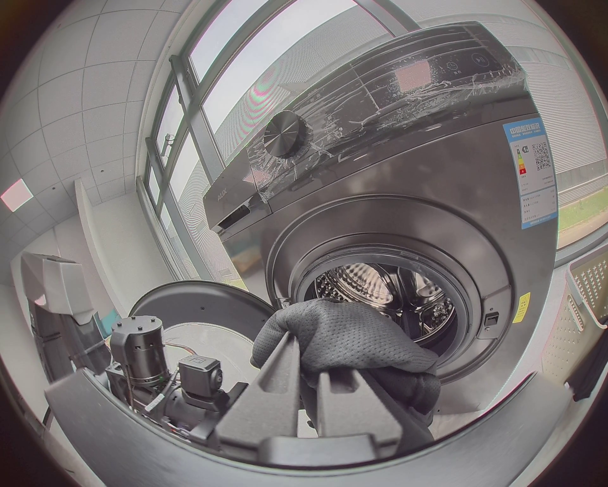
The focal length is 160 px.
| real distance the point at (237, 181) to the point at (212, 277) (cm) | 243.1 |
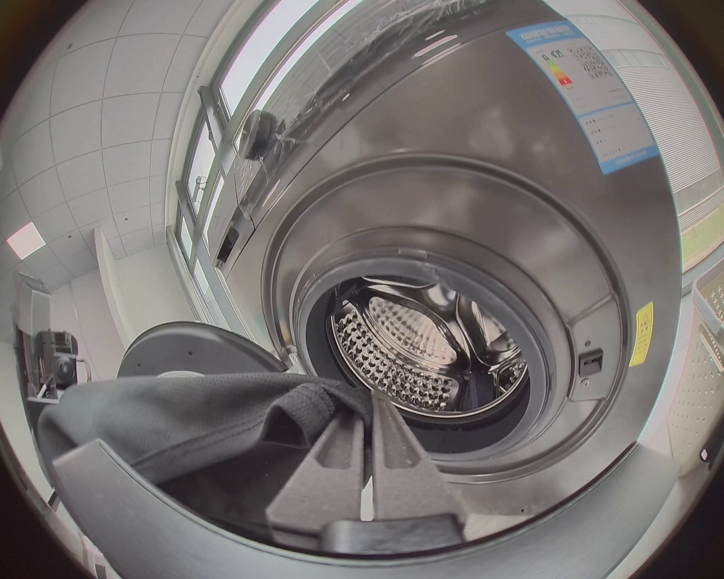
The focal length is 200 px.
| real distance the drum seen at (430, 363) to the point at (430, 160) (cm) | 48.1 |
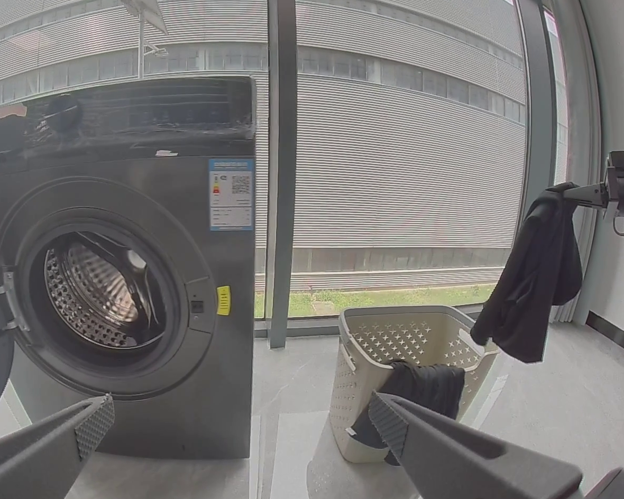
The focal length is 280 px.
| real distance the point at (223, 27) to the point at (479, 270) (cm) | 169.2 |
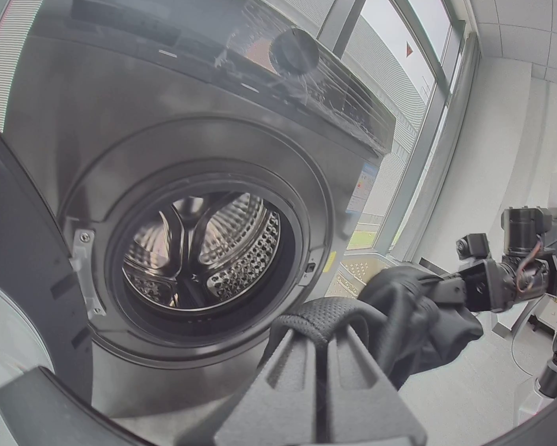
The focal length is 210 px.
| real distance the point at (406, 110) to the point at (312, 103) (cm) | 166.5 |
